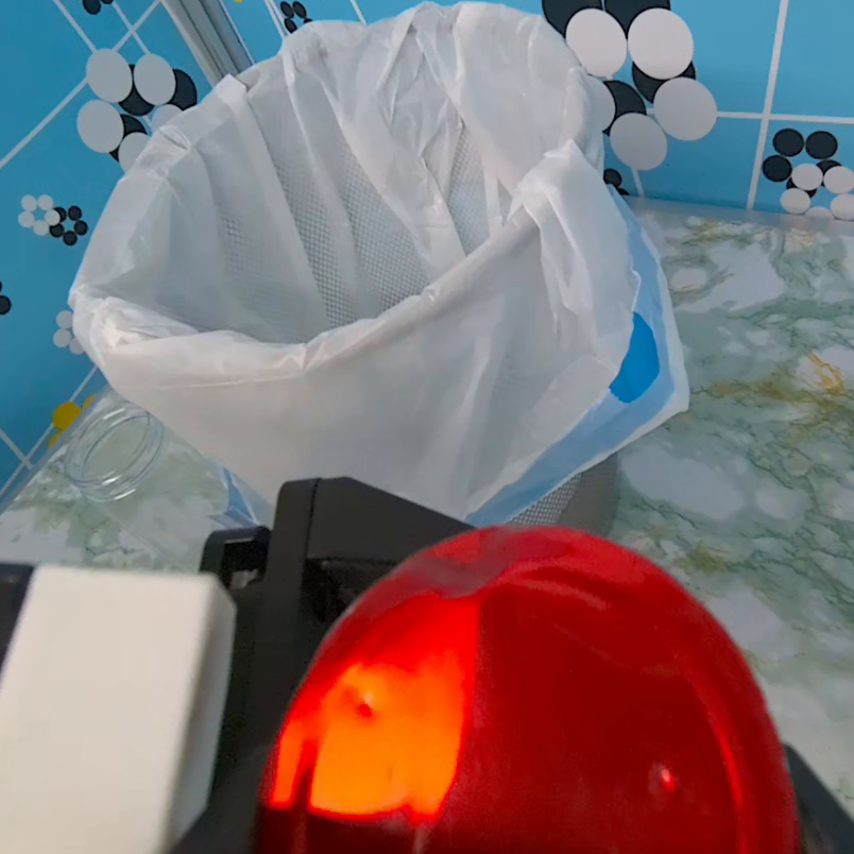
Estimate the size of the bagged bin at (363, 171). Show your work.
True size ≈ 19.9 cm
Opposite edges: (167, 425), (600, 149)
Apparent size = √((600 - 167)² + (425 - 149)²) = 513 px
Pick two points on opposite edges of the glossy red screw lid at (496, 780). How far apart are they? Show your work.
True size ≈ 5.9 cm
Opposite edges: (265, 780), (788, 780)
Apparent size = 788 - 265 = 523 px
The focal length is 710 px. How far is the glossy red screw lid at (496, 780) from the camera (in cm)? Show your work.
Distance from the camera = focal length · true size / apparent size = 710 · 5.9 / 523 = 8.0 cm
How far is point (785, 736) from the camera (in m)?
0.383
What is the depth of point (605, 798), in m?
0.079
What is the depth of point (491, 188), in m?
0.420
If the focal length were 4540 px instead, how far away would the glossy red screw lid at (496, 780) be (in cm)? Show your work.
Distance from the camera = focal length · true size / apparent size = 4540 · 5.9 / 523 = 51.2 cm
